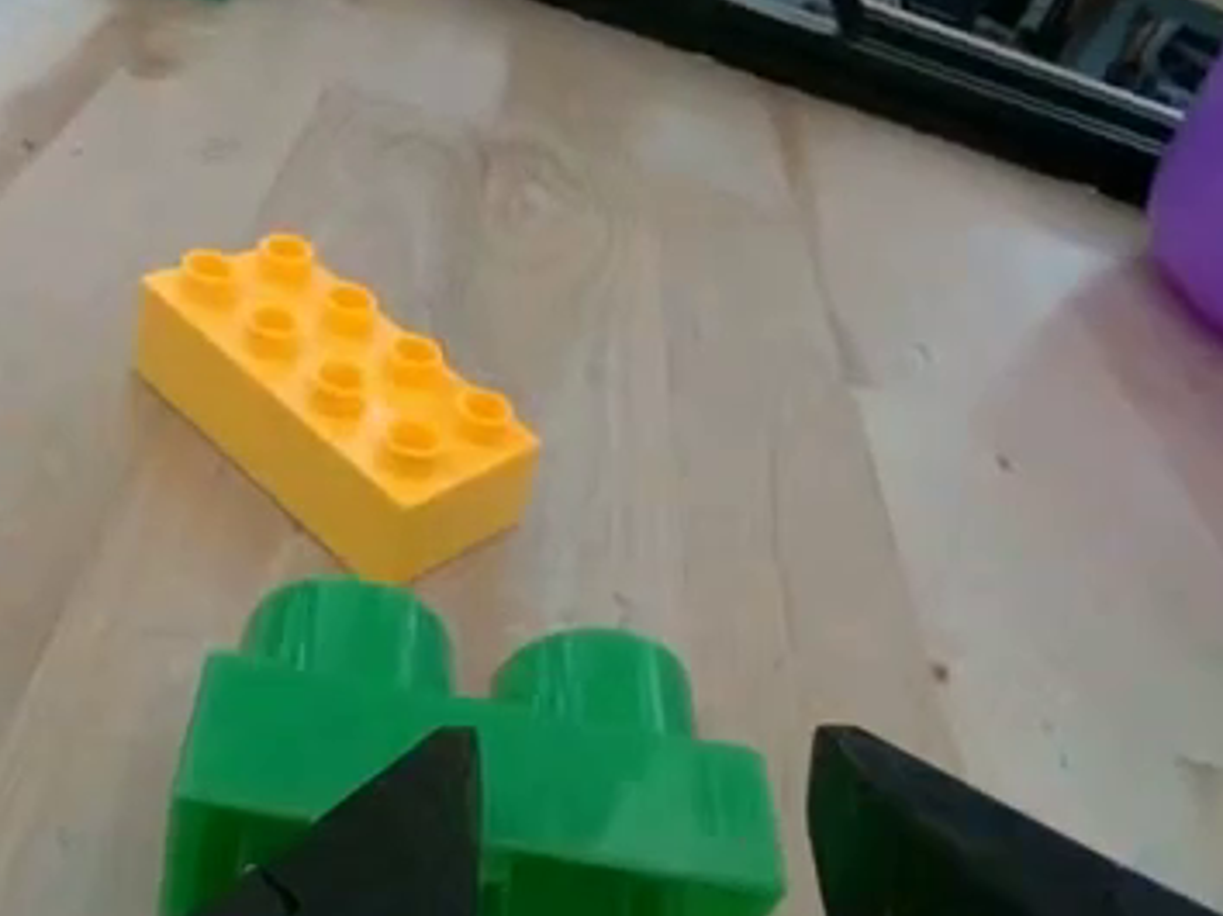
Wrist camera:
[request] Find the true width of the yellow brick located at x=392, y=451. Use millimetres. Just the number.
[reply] 35
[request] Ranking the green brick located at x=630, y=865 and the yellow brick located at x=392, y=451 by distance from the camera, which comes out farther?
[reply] yellow brick
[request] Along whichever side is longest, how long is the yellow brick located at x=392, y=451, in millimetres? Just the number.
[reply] 65
